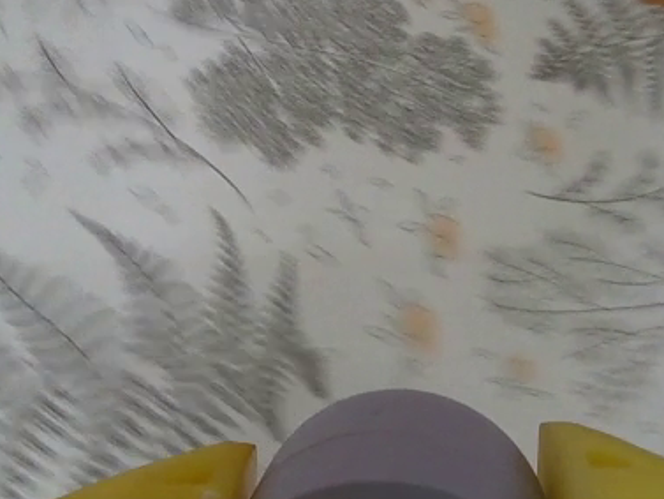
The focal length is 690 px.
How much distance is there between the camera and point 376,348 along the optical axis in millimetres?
236

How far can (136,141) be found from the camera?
23.3 centimetres

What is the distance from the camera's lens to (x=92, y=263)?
221 millimetres

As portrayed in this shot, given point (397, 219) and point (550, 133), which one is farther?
point (550, 133)

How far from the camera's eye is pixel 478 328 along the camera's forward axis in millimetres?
247

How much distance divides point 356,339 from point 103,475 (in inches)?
3.44

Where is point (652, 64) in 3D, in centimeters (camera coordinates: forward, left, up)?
(29.8, -14.6, 8.4)

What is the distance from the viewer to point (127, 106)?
235 mm

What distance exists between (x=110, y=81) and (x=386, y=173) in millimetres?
101

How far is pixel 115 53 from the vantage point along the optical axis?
0.239 m

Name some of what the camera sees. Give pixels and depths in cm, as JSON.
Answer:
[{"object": "rounded lavender charging case", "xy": [397, 489], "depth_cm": 6.7}, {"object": "patterned table", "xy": [256, 145], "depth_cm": 24.3}]

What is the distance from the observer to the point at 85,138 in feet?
0.753

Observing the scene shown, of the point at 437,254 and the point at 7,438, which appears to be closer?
the point at 7,438

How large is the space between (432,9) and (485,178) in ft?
0.245

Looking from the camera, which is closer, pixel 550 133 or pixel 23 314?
pixel 23 314

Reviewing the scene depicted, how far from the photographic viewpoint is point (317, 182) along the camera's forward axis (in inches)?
9.67

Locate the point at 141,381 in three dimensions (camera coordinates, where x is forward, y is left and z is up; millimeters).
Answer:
(216, 58, -40)

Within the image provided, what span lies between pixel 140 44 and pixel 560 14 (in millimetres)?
178
